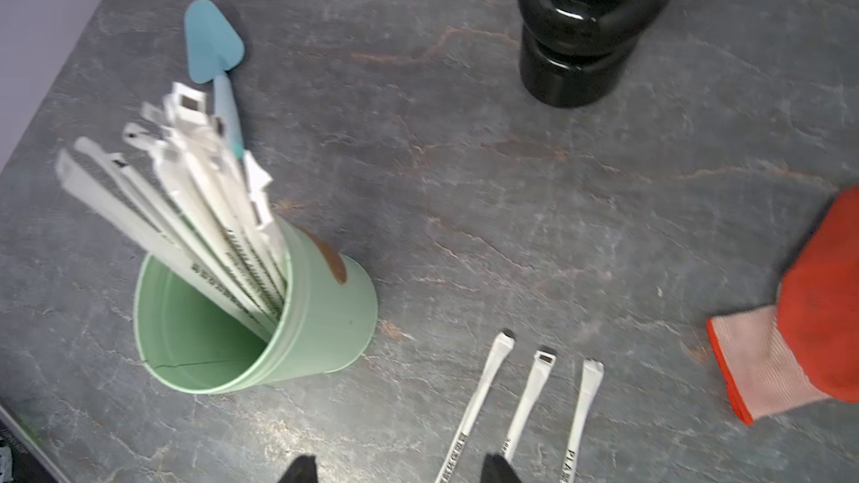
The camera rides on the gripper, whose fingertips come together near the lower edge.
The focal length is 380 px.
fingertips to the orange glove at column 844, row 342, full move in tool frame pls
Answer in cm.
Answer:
30.1 cm to the right, 7.1 cm down and 14.7 cm forward
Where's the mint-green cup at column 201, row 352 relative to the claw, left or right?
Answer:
left
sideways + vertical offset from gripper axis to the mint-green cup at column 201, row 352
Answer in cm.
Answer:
13.3 cm to the left and 7.8 cm down
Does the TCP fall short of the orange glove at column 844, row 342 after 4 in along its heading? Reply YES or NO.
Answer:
YES
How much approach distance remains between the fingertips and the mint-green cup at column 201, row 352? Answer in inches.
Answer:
5.6 in
